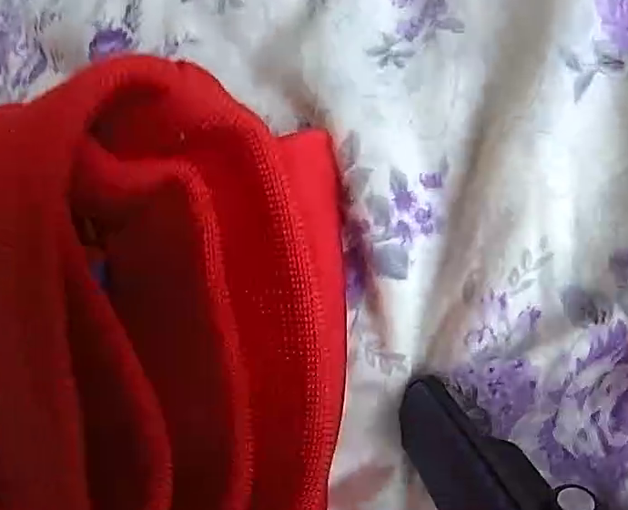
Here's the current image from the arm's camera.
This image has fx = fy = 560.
How far from the camera would you say pixel (581, 337) is?
[a] 6.8 in [b] 2.0 in [c] 3.7 in [d] 12.7 in
-> [c] 3.7 in
How far from the camera would you say pixel (542, 470) is?
[a] 3.6 in [b] 0.8 in [c] 1.7 in [d] 0.4 in
-> [a] 3.6 in
How far from the camera would you say pixel (494, 263) is?
[a] 0.5 in [b] 4.0 in [c] 1.0 in [d] 2.0 in
-> [b] 4.0 in
How far from the camera would you say pixel (197, 19) is?
[a] 11.9 in [b] 5.5 in
-> [b] 5.5 in
How far from the camera would you say pixel (362, 48) is?
[a] 17.1 in [b] 9.0 in [c] 32.6 in [d] 4.7 in
-> [d] 4.7 in
How far from the camera would you say pixel (334, 462) is?
[a] 17.5 in [b] 11.0 in [c] 6.9 in [d] 4.3 in
-> [d] 4.3 in
